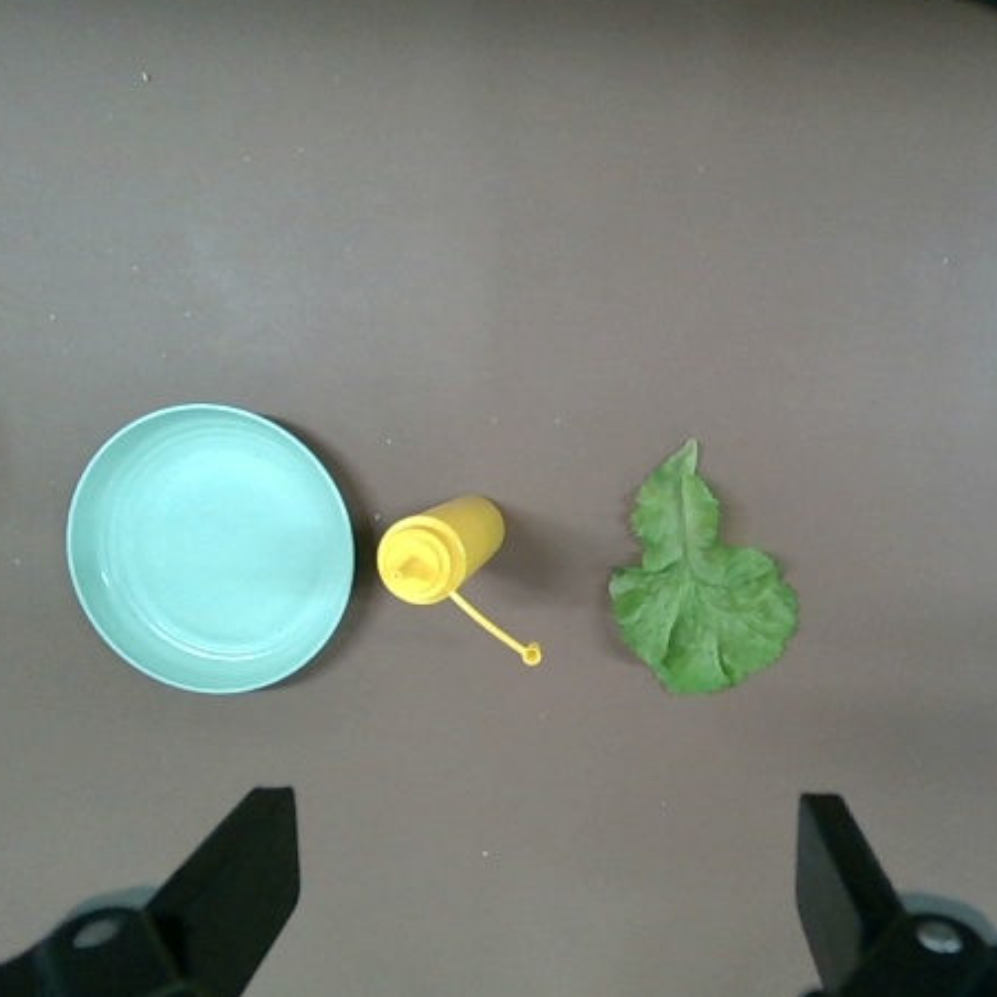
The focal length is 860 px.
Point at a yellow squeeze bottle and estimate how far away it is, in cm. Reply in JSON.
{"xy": [437, 548], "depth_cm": 44.0}
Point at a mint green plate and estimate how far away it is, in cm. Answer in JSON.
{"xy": [212, 554], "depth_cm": 59.4}
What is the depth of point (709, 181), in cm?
56.0
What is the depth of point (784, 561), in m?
0.59
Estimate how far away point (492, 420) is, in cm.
58.2
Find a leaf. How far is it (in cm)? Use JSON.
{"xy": [706, 609], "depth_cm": 57.9}
